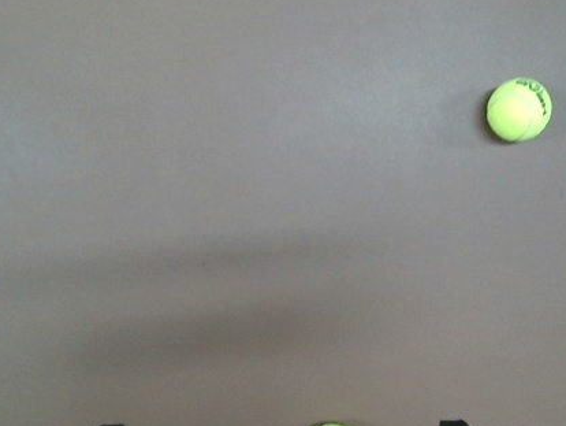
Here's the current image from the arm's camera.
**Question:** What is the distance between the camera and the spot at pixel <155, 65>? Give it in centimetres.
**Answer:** Close to 63.1 centimetres.

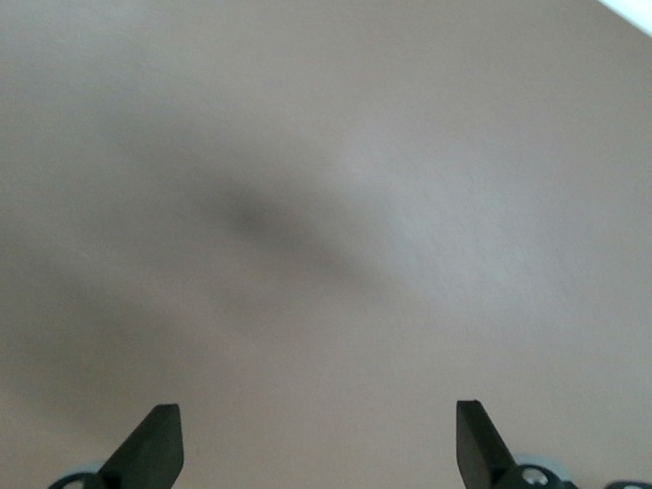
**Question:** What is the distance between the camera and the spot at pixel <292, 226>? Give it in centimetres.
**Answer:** Close to 40.1 centimetres.

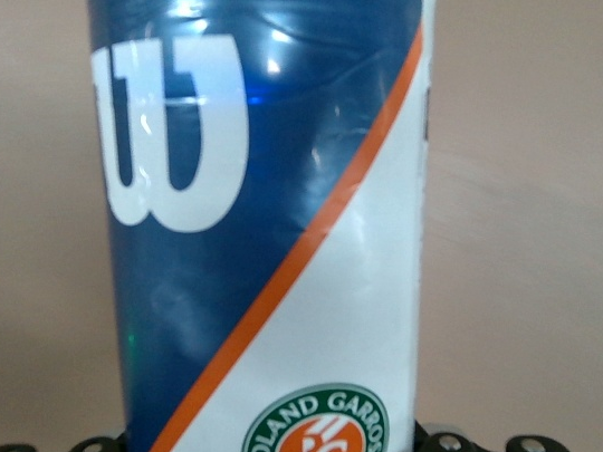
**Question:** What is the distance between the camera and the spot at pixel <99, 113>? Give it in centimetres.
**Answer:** Close to 8.9 centimetres.

